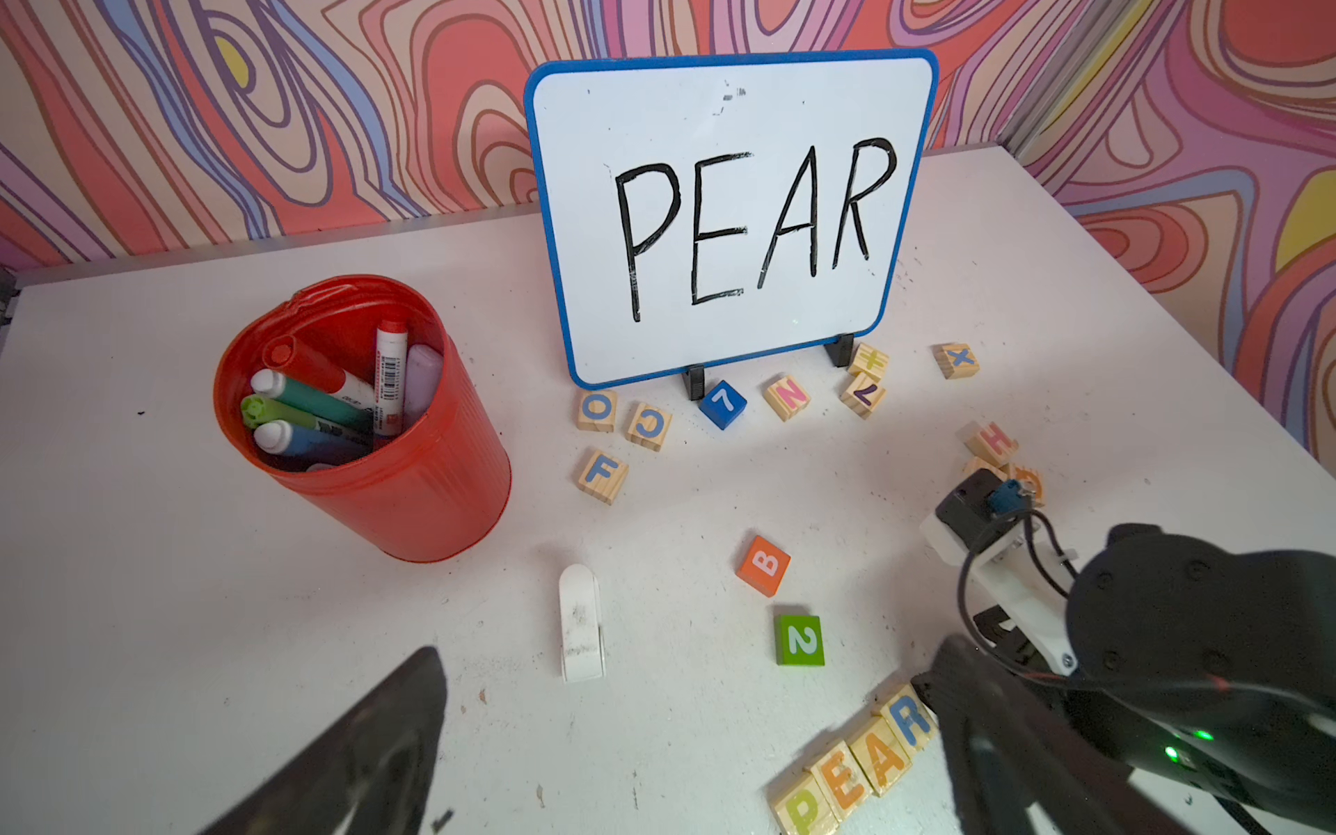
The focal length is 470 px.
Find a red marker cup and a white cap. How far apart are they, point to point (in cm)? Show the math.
Red marker cup: at (406, 499), depth ≈ 24.0 cm
White cap: at (582, 627), depth ≈ 28.8 cm
Offset across the image ≈ 11.7 cm
Depth offset = 28.8 - 24.0 = 4.8 cm
Total distance = sqrt(offset across the image^2 + depth offset^2) = sqrt(11.7^2 + 4.8^2) = 12.6 cm
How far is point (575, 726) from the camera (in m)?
0.295
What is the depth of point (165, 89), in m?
0.356
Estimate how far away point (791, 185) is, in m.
0.356
